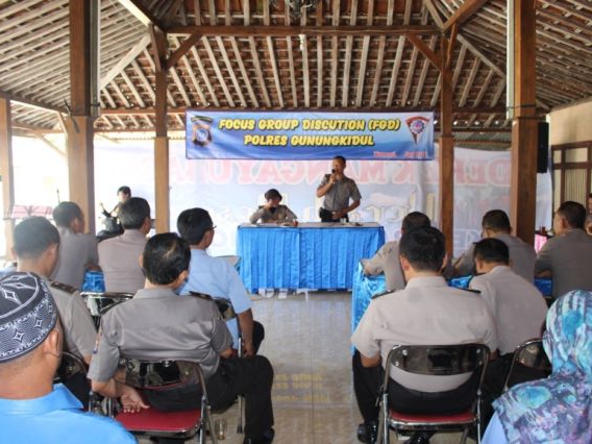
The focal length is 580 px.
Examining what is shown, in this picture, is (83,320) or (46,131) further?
(46,131)

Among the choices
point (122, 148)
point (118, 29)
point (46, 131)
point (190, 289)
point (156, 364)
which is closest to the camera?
point (156, 364)

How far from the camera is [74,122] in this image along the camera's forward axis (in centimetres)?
516

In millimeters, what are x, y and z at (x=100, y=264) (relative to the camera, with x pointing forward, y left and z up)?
(4057, 1363, -295)

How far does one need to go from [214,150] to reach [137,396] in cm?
771

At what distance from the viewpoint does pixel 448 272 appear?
4341 mm

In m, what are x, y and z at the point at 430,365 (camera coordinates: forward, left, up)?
(2.38, -0.56, -0.59)

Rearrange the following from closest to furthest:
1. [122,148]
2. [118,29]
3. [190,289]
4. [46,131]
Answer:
[190,289], [118,29], [122,148], [46,131]

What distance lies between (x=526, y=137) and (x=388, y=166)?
6010 millimetres

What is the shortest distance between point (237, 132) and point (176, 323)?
785 cm

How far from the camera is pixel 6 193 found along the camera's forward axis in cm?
1015

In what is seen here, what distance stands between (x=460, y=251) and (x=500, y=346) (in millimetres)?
8382

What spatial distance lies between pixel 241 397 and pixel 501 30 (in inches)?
300

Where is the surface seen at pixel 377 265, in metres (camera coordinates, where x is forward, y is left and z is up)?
(4.13, -0.59, -0.31)

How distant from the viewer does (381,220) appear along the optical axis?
11.0 metres

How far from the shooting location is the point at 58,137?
15994mm

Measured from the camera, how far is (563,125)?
1187cm

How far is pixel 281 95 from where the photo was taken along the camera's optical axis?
11.9 m

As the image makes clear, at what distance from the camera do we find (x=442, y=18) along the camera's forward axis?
9003 millimetres

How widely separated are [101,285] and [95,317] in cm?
127

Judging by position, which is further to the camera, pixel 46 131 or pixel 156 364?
pixel 46 131

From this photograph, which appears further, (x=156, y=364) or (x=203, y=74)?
(x=203, y=74)

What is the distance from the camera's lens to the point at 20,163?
1737 cm
